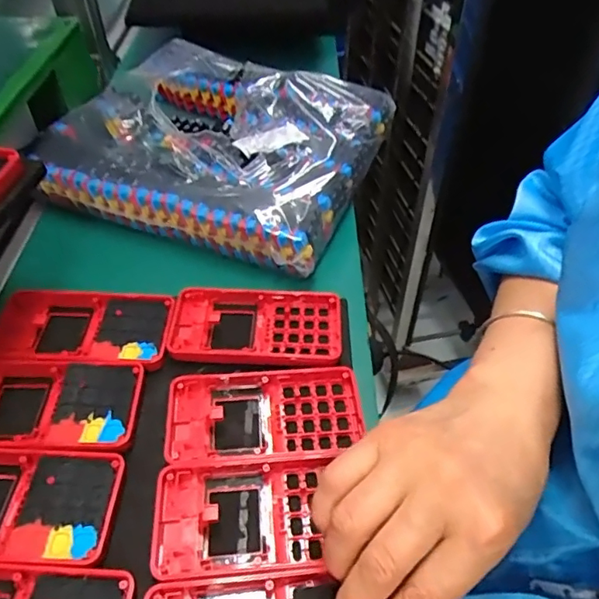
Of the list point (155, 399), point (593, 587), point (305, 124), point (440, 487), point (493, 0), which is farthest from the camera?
point (493, 0)

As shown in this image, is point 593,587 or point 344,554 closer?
point 344,554

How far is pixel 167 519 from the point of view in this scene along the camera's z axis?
29.4cm

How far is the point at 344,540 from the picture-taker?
0.236 m

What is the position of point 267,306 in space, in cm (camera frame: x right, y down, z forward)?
(-2.5, 0.6, 40.0)

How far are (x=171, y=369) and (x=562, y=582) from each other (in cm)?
27.1

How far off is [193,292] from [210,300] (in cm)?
1.5

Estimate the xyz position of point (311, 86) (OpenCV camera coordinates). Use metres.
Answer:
(0.014, -0.239, 0.587)

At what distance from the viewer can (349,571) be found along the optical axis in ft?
0.772

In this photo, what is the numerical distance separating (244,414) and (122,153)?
288mm

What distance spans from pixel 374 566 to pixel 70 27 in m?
0.624

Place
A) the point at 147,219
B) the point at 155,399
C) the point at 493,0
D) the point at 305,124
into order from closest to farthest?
the point at 155,399 → the point at 147,219 → the point at 305,124 → the point at 493,0

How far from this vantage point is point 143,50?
2.420 feet

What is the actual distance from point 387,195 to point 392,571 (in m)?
0.874

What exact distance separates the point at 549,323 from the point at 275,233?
0.208 metres

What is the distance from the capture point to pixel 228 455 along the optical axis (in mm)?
316

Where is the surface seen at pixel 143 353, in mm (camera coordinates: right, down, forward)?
(-110, 38, 369)

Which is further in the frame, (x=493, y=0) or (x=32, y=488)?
(x=493, y=0)

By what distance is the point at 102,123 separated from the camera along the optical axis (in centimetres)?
55.0

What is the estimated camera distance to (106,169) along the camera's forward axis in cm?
47.7

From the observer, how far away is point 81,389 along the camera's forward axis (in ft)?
1.123

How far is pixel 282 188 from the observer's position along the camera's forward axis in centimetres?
46.0

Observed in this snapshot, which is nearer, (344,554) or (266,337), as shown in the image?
(344,554)
